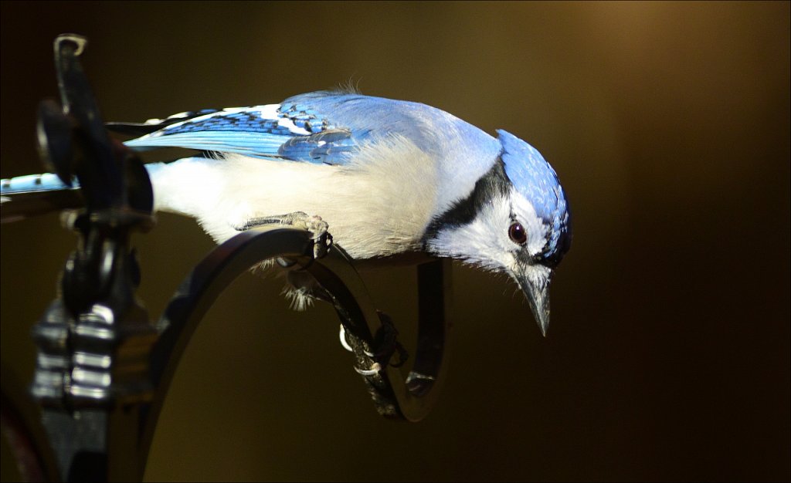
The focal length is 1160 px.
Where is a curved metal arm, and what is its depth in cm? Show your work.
Pixel: (346, 303)
Edge pixels: (170, 303), (446, 329)
Size in pixels = sqrt((446 - 170)**2 + (329 - 303)**2) = 277 px
Actual size ~ 10.2 cm
Distance from the camera = focal length * actual size / size in pixels = 1160 * 10.2 / 277 = 42.7 cm
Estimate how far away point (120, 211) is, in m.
0.296
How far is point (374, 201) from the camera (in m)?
0.515
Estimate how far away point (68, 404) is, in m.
0.294
